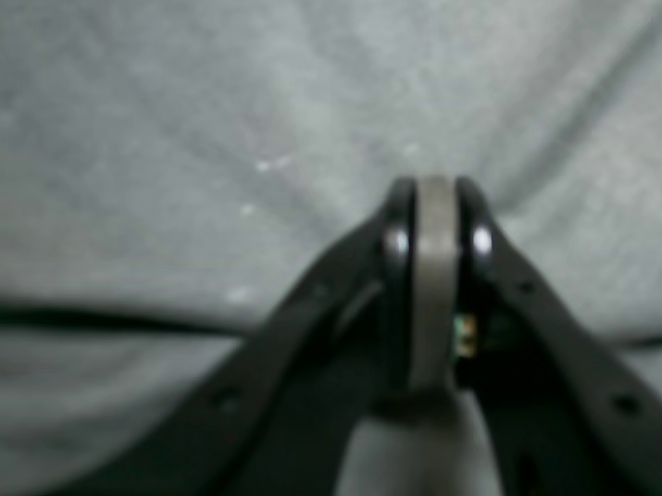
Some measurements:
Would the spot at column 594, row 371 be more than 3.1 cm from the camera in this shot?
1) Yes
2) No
1) Yes
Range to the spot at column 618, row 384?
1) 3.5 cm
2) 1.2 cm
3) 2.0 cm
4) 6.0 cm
4) 6.0 cm
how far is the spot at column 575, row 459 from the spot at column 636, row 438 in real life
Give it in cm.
1.0 cm
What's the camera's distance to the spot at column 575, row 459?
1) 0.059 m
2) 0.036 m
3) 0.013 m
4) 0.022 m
1) 0.059 m
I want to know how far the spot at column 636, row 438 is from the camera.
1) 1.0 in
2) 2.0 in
2) 2.0 in
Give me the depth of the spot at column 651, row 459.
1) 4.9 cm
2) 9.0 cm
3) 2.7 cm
1) 4.9 cm
